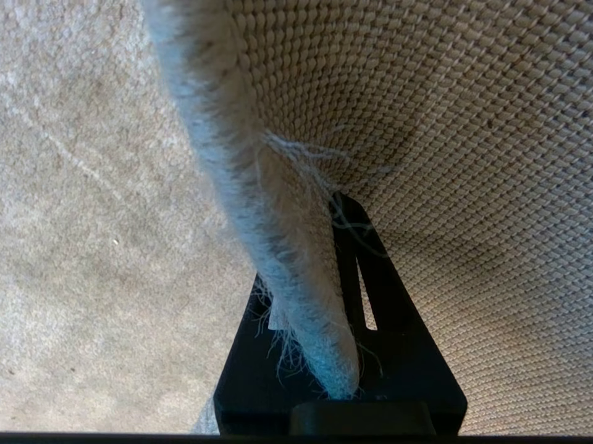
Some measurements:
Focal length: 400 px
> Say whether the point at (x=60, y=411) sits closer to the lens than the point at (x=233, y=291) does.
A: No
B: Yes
A
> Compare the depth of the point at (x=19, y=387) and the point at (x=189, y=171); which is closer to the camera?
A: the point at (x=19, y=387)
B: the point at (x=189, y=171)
B
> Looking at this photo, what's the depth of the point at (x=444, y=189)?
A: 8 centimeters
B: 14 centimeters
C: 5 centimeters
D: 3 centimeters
B
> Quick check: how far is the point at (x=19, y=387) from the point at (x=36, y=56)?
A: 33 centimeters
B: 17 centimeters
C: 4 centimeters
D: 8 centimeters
A
